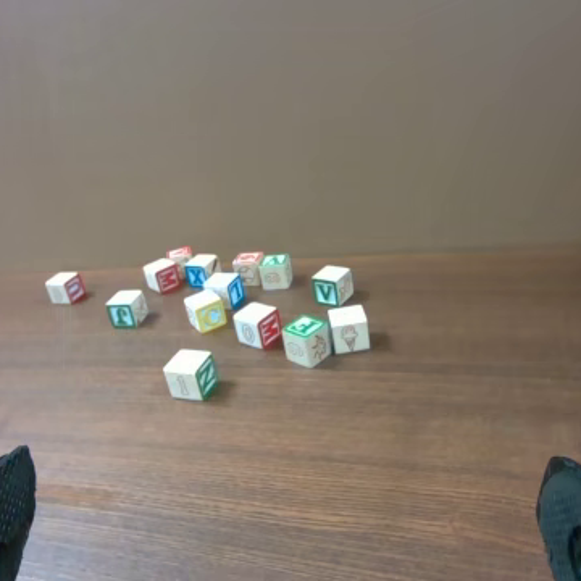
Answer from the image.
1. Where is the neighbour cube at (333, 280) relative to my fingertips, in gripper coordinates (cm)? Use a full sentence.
It's 4.3 centimetres to the right, 13.5 centimetres down and 40.2 centimetres forward.
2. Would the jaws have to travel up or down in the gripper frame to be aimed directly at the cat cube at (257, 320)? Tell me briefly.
Move the gripper down.
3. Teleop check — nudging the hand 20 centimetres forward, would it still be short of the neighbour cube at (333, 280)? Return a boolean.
true
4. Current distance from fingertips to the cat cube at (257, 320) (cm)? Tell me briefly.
It measures 37.5 centimetres.
